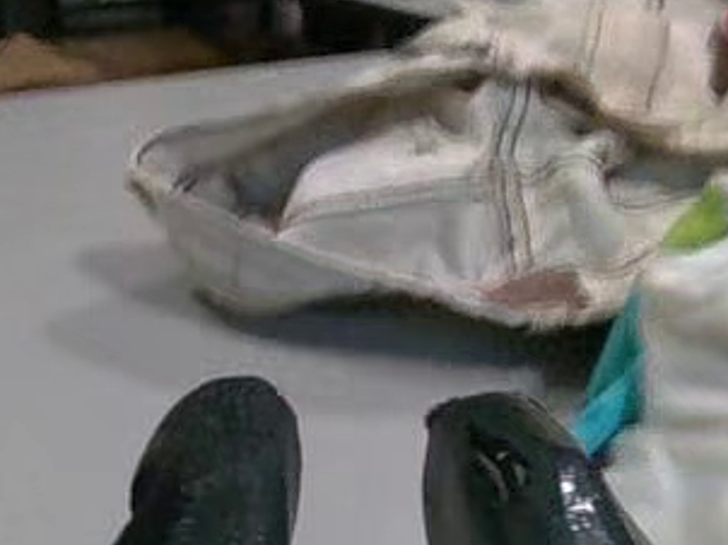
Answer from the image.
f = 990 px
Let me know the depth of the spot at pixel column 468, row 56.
0.482 m.
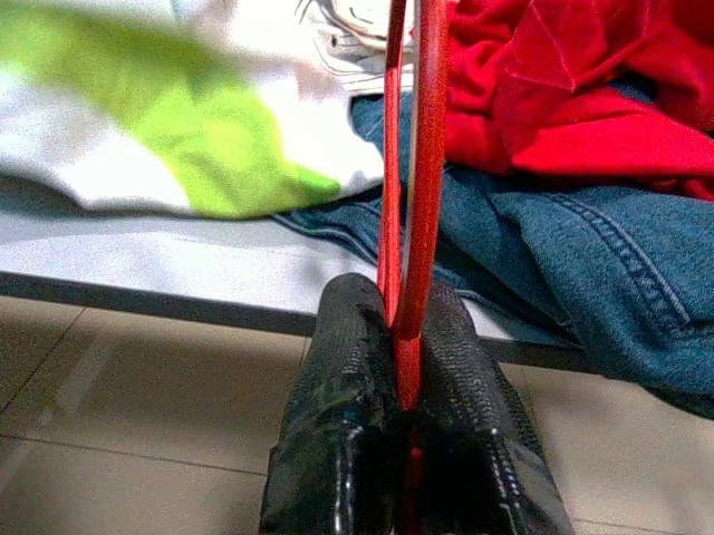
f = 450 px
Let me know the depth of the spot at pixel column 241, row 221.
0.248 m.
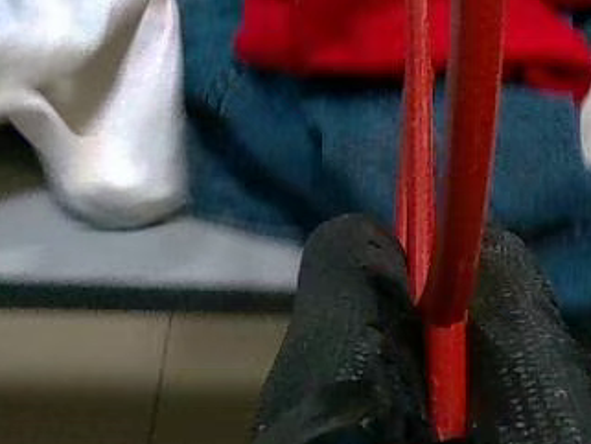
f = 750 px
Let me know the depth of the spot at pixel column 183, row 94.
0.302 m.
